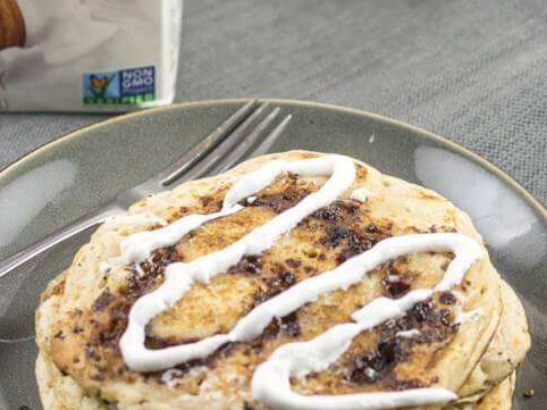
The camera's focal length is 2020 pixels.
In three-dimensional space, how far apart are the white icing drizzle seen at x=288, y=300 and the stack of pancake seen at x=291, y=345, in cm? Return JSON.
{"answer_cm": 1.8}
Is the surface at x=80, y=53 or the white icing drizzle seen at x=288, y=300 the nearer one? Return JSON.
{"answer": "white icing drizzle seen at x=288, y=300"}
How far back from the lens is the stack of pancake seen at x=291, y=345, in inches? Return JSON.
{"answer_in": 20.7}
